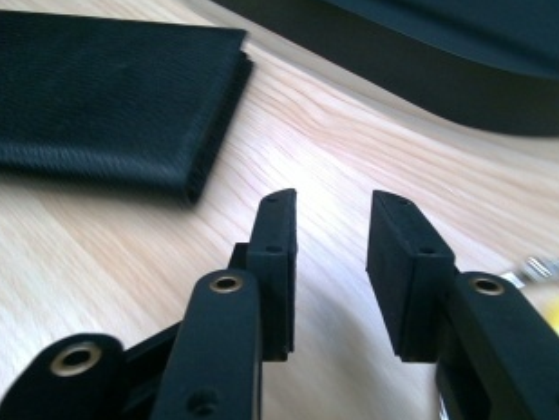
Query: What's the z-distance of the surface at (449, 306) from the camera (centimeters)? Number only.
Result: 7.1
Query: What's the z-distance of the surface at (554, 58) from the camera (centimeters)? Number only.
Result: 18.4
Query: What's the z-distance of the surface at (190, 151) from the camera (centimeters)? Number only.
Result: 13.8
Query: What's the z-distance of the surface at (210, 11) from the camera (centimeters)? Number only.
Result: 22.4
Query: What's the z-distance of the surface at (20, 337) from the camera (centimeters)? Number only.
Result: 12.4
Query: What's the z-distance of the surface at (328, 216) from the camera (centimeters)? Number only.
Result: 14.3
